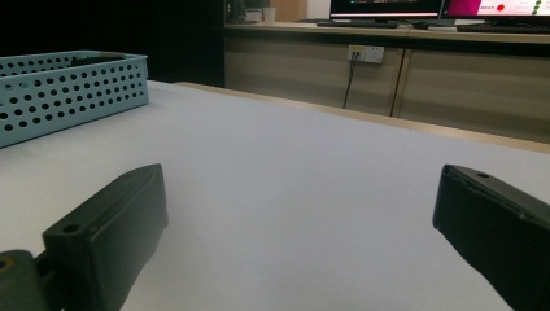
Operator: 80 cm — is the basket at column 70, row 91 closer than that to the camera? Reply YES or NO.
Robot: YES
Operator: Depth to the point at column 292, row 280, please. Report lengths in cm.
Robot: 18.2 cm
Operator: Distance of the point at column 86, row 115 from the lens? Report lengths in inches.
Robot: 16.6 in
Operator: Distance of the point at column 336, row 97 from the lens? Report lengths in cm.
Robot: 154.9 cm
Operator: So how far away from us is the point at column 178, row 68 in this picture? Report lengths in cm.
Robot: 120.6 cm
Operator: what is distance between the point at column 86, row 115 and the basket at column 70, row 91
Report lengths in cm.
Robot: 4.2 cm
